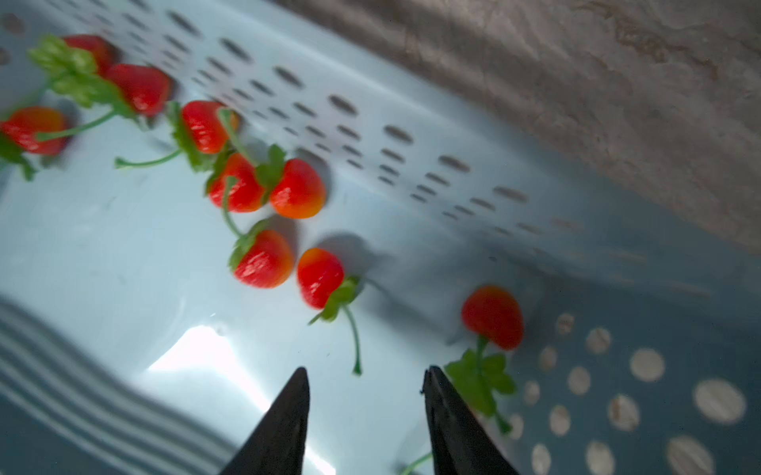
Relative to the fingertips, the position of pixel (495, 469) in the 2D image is lower.
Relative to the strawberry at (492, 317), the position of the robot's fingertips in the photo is lower.
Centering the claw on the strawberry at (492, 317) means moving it 5.4 cm to the right and 0.3 cm up.
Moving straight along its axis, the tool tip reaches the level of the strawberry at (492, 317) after 3.0 cm.
